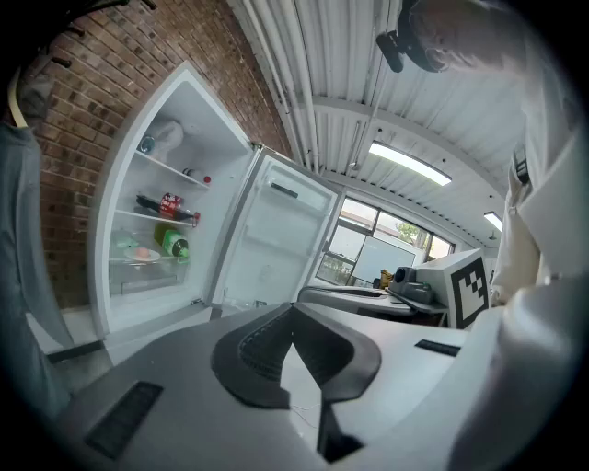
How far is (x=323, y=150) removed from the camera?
2.458 m

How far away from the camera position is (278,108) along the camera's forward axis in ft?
4.487

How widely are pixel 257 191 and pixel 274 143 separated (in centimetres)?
155.5

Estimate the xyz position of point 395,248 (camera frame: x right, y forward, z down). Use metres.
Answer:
(2.244, 2.630, 0.288)

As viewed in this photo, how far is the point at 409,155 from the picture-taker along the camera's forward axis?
49.52 inches

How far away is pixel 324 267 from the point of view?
3.032 meters

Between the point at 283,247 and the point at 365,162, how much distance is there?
2.646 metres

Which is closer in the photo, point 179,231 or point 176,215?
point 176,215

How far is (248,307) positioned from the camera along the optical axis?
2.069 feet

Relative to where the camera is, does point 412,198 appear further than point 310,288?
Yes

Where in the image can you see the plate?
[153,257]

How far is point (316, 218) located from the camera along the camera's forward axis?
71.1 centimetres

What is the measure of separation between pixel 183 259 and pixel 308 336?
69.9cm

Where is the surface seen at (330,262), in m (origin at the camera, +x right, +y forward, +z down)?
(0.863, 3.035, 0.609)

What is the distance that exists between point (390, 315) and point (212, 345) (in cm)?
12.7

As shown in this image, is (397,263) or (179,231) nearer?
(179,231)

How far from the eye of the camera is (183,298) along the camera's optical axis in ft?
1.698

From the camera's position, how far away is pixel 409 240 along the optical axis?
2909mm
